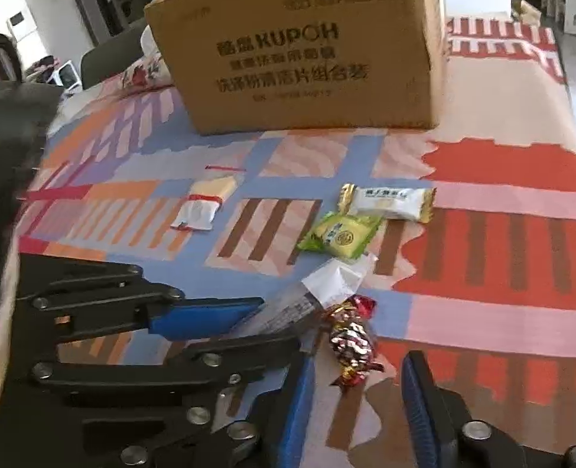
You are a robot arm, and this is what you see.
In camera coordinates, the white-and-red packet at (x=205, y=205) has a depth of 250 mm.
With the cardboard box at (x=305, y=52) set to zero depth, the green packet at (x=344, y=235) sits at -61 mm.
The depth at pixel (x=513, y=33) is 384 mm.
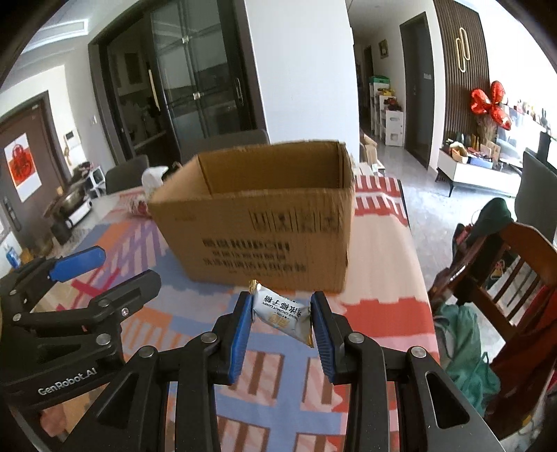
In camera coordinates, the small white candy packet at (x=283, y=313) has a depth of 113 mm.
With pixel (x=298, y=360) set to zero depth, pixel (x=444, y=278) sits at 80 mm.
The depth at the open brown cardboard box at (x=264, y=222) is 199 mm.
